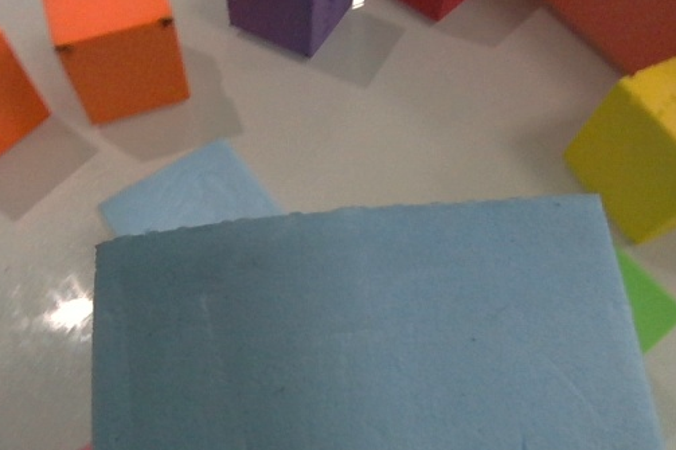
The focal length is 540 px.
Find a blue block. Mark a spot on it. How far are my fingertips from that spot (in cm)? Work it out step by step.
Where the fingertips would meet: pixel (326, 354), depth ~ 10.2 cm
Blue block: pixel (391, 380), depth ~ 5.8 cm
Forward = object depth - fingertip depth = 5.8 - 10.2 = -4.4 cm
Right of the fingertips ~ 0.3 cm
Down from the fingertips ~ -0.6 cm
Straight-line distance = sqrt(forward**2 + right**2 + down**2) = sqrt((-4.4)**2 + 0.3**2 + (-0.6)**2) = 4.5 cm
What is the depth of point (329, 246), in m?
0.062
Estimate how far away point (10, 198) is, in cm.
28.5
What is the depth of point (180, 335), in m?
0.060
